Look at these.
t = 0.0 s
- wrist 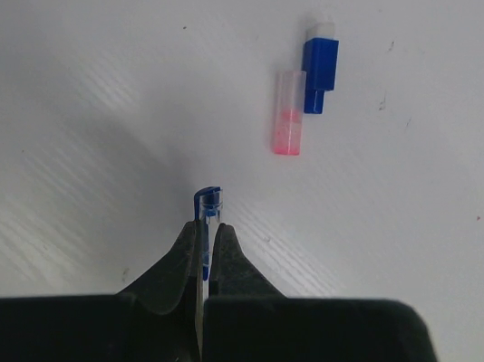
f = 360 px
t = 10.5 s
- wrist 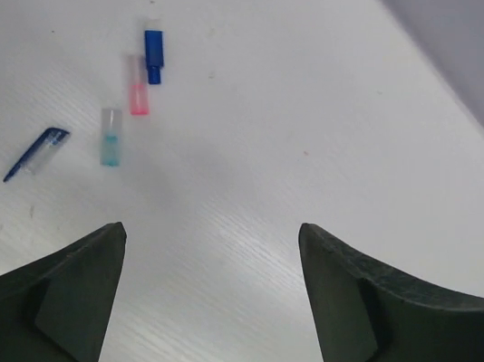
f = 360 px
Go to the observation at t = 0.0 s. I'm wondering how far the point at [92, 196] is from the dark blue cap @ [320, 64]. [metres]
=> I get 0.120 m.
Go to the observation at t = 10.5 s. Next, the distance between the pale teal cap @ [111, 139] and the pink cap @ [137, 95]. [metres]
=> They're about 0.035 m apart.
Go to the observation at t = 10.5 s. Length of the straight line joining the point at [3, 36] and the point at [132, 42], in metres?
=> Best guess: 0.078 m.
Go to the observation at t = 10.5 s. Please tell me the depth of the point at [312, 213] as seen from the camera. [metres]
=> Close to 0.295 m.
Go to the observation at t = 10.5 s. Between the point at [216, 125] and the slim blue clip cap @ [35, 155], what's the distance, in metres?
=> Estimated: 0.124 m.
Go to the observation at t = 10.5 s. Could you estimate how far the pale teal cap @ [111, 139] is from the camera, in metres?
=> 0.240 m from the camera.
